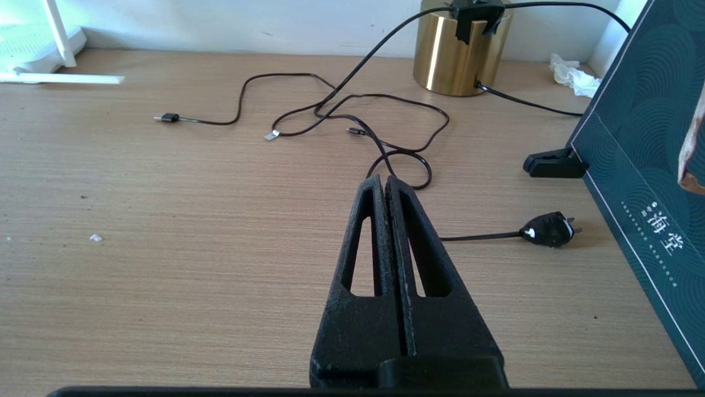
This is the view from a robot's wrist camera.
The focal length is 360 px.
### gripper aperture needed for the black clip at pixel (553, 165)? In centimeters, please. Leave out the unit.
3.2

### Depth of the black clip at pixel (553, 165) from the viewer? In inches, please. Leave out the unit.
16.1

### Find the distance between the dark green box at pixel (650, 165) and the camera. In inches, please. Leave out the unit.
12.6

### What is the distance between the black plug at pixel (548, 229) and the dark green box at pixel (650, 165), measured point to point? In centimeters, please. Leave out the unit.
10.3

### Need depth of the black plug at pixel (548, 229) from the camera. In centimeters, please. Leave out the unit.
34.5

